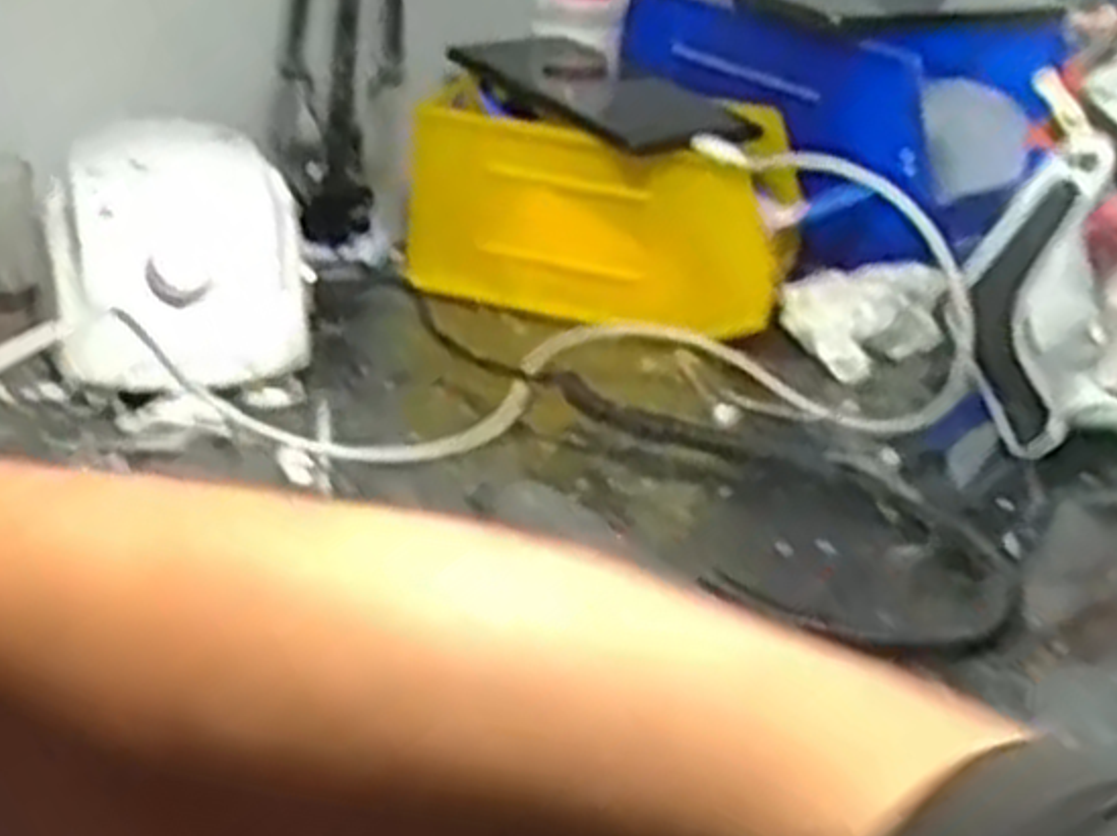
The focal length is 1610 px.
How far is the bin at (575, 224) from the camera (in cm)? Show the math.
Edge pixels: (408, 173), (794, 255)
Real span ≈ 18.3 cm
Span in the image = √((794 - 408)² + (255 - 173)²) = 395 px
Depth = focal length · real span / span in the image = 1610 · 18.3 / 395 = 74.6 cm
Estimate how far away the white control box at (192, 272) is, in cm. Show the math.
Edge pixels: (170, 118), (170, 391)
Real span ≈ 11.3 cm
Span in the image = 391 - 118 = 273 px
Depth = focal length · real span / span in the image = 1610 · 11.3 / 273 = 66.6 cm
